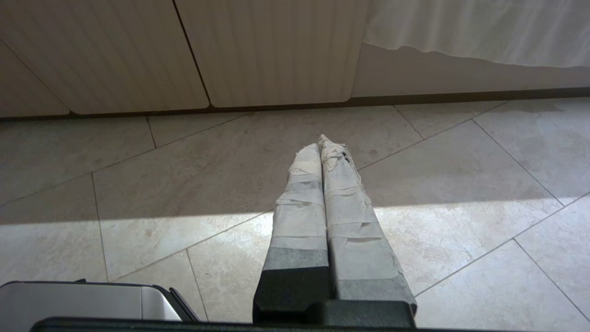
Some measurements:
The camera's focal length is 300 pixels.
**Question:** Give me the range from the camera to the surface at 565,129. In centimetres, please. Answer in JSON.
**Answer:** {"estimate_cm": 92.3}

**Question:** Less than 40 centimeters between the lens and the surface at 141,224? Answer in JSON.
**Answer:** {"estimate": false}

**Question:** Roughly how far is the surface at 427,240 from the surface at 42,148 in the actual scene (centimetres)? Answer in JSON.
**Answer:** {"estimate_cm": 112.8}

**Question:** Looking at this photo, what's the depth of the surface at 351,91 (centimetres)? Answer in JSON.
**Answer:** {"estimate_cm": 88.3}

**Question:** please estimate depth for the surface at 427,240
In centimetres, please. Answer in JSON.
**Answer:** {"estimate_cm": 73.7}

